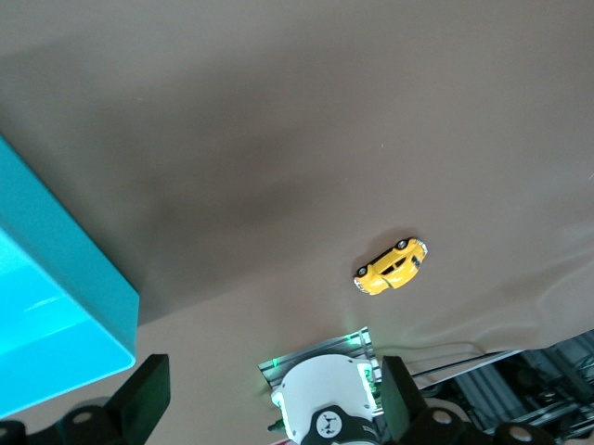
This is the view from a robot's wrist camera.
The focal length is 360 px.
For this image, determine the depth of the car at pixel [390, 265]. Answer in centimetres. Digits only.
50.2
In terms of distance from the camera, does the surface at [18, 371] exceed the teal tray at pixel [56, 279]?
Yes.
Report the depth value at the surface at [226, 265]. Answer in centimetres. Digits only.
47.7
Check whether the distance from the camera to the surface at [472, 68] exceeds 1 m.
No.
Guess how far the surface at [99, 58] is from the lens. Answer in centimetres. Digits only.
32.1
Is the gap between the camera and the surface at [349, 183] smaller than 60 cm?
Yes.
